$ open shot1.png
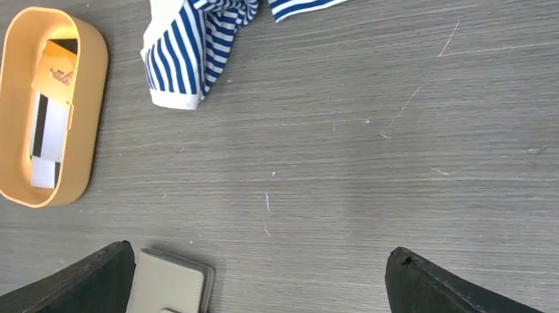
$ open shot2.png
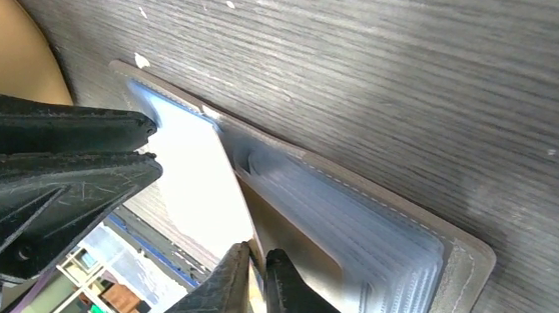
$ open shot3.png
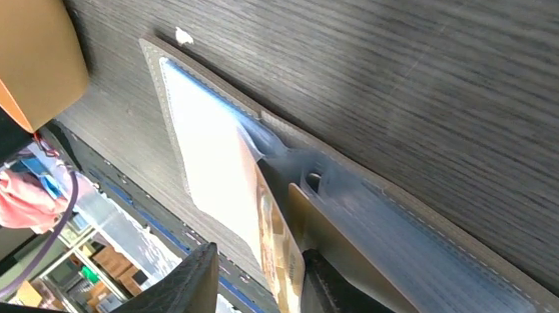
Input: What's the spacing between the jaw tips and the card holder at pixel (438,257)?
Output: 6.1 centimetres
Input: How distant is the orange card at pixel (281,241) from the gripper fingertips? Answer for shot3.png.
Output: 1.0 centimetres
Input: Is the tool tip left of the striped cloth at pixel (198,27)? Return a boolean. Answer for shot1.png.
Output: False
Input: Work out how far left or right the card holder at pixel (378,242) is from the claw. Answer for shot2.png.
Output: Right by 3.6 centimetres
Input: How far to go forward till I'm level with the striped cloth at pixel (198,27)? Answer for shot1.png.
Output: 22.5 centimetres
